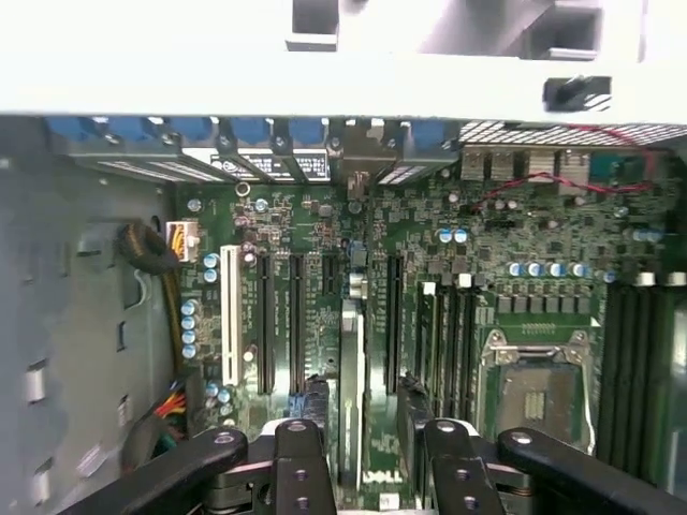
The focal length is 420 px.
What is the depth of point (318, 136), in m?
0.148
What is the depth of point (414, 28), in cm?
26.9
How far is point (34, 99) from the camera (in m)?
0.112
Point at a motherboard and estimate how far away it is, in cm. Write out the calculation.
Position in the image: (458, 283)
Edge pixels: (185, 359), (609, 309)
Span in pixels = √((609 − 185)² + (359 − 309)²) = 427 px
Real span ≈ 27.6 cm
Depth = focal length × real span ÷ span in pixels = 420 × 27.6 ÷ 427 = 27.1 cm
